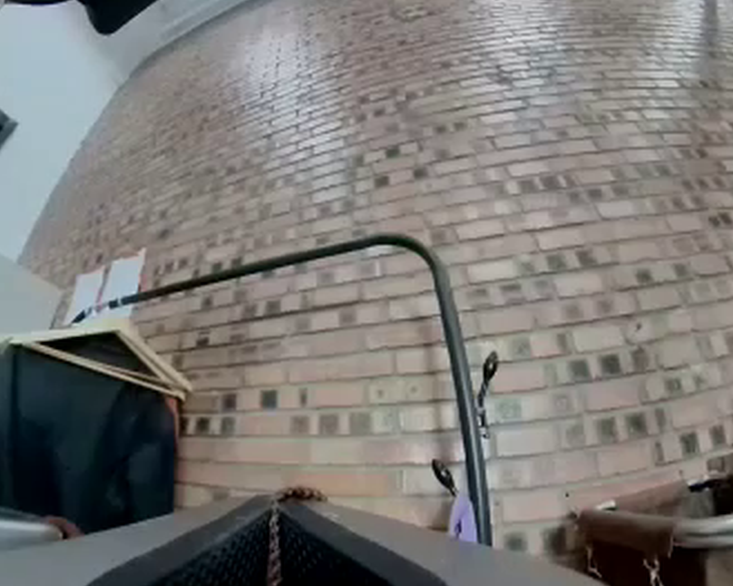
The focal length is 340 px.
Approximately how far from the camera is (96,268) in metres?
1.15

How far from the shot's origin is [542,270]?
2.488ft

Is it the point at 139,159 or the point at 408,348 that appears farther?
the point at 139,159

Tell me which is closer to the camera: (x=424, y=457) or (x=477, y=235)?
(x=424, y=457)

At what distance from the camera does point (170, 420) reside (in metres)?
0.69

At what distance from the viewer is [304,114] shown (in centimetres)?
127.6

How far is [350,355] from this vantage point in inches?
29.46

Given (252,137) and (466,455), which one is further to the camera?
(252,137)

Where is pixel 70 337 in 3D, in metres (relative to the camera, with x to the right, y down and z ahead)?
(-0.666, 0.091, 0.571)

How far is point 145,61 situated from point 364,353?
4.09 metres

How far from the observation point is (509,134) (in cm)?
98.2

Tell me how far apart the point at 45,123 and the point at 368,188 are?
9.345 feet

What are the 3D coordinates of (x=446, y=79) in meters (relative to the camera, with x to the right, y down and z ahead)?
(0.324, -0.792, 1.186)

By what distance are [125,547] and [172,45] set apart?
166.81 inches

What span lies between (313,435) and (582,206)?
854mm

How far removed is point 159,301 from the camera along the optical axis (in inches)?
37.65

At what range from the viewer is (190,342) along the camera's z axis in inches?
33.53

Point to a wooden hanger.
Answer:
(96,348)
